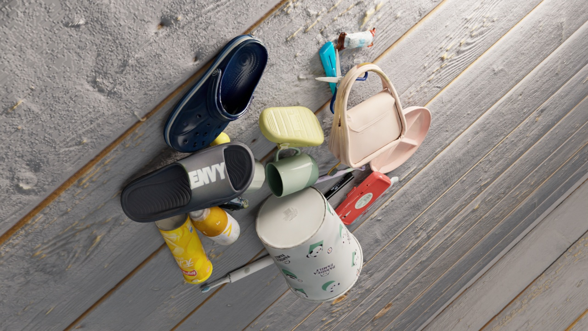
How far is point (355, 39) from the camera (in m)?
0.886
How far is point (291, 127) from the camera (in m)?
0.869
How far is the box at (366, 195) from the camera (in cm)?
126.6
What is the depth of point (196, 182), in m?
0.734
